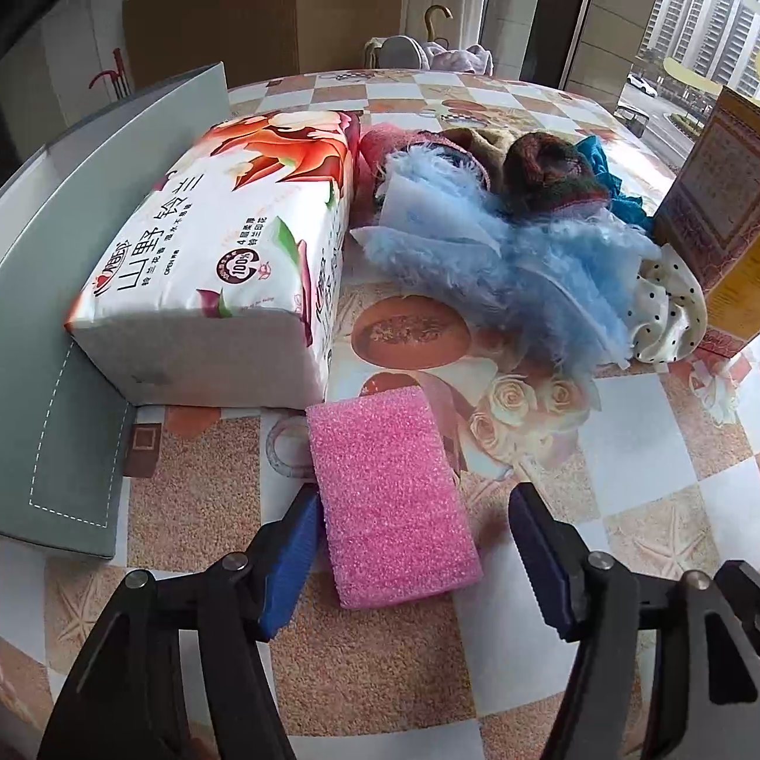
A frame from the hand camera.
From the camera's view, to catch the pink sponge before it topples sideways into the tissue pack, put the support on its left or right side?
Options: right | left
left
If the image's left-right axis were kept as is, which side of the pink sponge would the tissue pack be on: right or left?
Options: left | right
left
